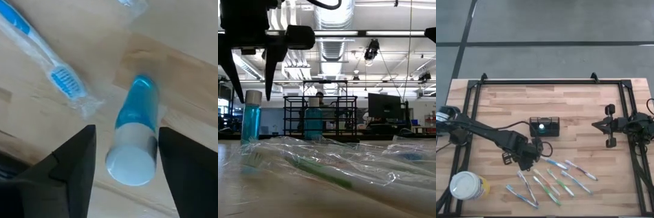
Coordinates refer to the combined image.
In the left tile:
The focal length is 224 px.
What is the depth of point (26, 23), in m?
0.174
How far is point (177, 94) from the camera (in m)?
0.173
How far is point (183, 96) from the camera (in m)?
0.173
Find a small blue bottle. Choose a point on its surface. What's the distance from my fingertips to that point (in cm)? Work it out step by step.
Where the fingertips would meet: at (128, 135), depth ≈ 11.0 cm
Small blue bottle: at (133, 131), depth ≈ 9.7 cm
Ahead = object depth - fingertip depth = 9.7 - 11.0 = -1.3 cm
Right of the fingertips ≈ 0.1 cm
Down from the fingertips ≈ -0.4 cm
Straight-line distance = sqrt(ahead^2 + right^2 + down^2) = sqrt((-1.3)^2 + 0.1^2 + (-0.4)^2) = 1.4 cm
